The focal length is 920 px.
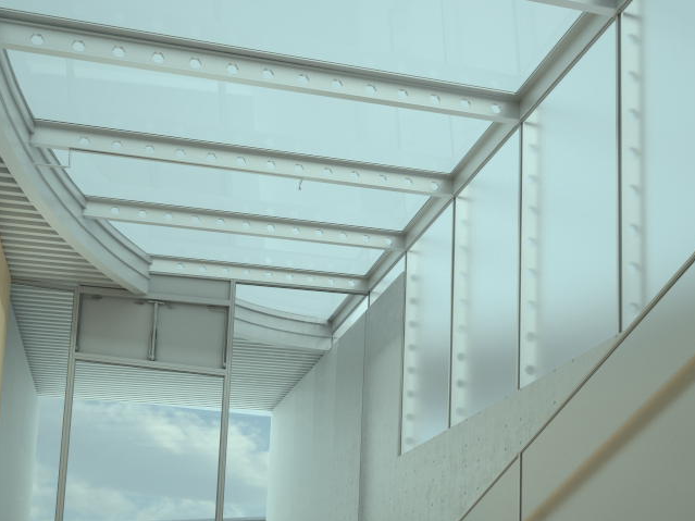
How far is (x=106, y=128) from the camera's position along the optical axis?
975 centimetres

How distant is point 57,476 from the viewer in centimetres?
1168

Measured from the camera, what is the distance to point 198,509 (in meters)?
12.0

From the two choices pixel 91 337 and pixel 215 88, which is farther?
pixel 91 337

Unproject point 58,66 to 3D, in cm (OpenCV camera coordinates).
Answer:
(-244, -156, 875)

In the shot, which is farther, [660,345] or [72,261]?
[72,261]

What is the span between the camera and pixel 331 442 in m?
12.8

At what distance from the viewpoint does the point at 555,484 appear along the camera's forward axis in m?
3.79

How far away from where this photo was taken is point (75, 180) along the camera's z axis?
35.7 feet

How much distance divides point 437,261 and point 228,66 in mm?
3365

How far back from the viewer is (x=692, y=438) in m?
2.93

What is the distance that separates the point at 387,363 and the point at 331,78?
4.50m

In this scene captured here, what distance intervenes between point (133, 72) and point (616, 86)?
413 cm

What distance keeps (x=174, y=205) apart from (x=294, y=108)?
2.71 metres

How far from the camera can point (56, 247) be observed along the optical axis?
37.5 ft

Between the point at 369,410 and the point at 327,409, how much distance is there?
0.62m

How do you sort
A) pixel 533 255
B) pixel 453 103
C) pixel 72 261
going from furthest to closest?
pixel 72 261 > pixel 453 103 > pixel 533 255

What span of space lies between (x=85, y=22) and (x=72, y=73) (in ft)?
2.63

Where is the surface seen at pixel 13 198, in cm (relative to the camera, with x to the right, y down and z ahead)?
(-338, -56, 1016)

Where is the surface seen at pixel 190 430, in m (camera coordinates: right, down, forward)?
(-2.10, 2.23, 12.34)

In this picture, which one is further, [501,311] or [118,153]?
[118,153]

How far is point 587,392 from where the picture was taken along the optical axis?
3.67 metres

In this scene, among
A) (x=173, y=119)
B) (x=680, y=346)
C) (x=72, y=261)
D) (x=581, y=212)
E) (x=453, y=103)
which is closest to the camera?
(x=680, y=346)
